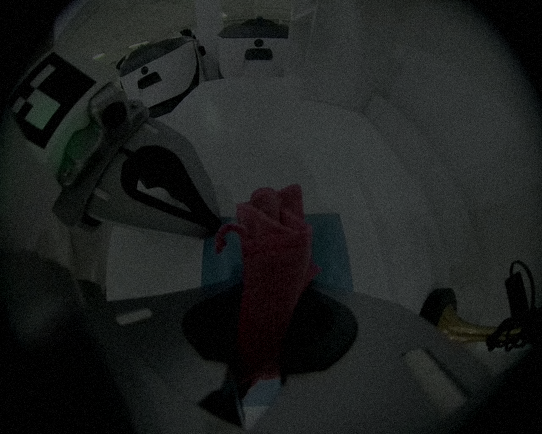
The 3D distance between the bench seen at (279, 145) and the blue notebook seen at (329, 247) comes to 0.164 m.
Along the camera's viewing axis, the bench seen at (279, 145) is 0.188 m out.
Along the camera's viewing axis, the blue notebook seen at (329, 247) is 0.123 m out.
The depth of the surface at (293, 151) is 0.185 m.
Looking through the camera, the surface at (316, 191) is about 0.159 m away.
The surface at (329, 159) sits 0.185 m from the camera.
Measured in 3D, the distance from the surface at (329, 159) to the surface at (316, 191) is 0.072 m.
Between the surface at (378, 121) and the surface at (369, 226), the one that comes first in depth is the surface at (369, 226).
